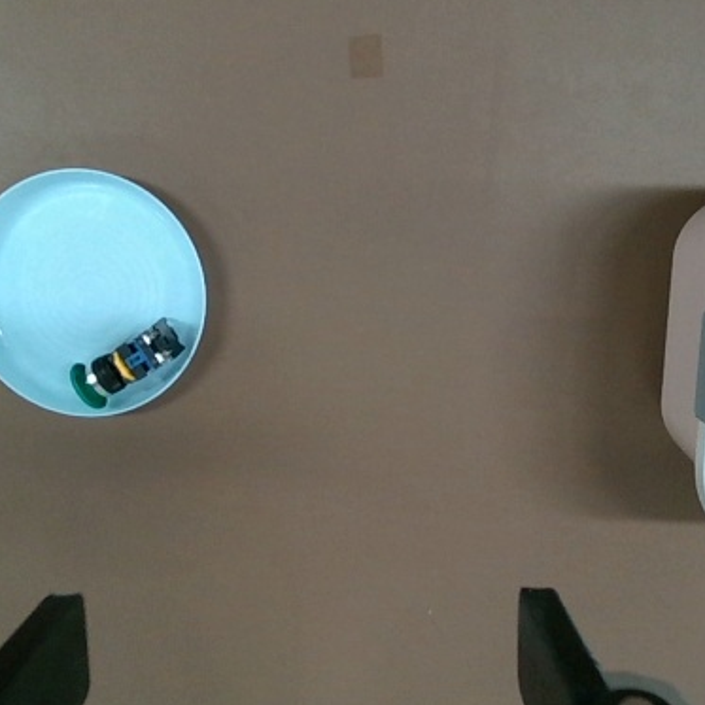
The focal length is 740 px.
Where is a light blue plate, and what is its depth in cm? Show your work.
Position in the image: (76, 257)
Edges: (82, 169), (82, 414)
Apparent size = 414 − 169 = 245 px
Physical size ≈ 18.2 cm
Depth = focal length × physical size ÷ apparent size = 740 × 18.2 ÷ 245 = 55.0 cm
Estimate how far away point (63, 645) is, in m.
0.14
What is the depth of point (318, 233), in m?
0.54
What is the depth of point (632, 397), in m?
0.56
